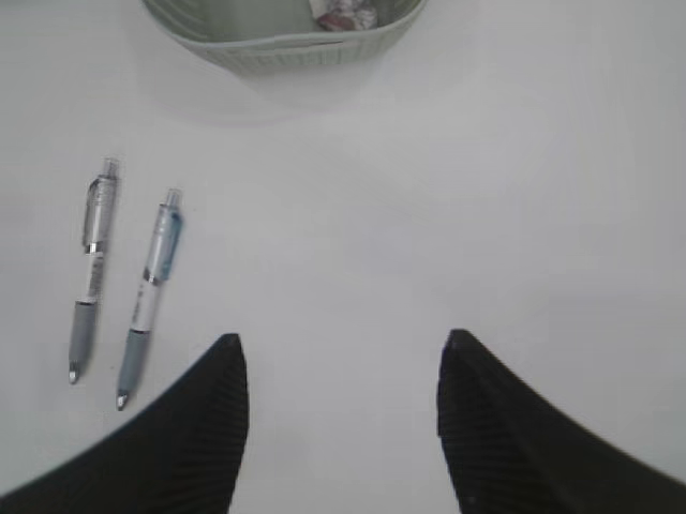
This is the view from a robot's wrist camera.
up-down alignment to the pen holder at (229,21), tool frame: 5.8 cm up
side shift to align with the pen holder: 6.6 cm left
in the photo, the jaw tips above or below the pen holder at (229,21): below
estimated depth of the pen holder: 34.5 cm
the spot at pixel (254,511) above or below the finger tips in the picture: below
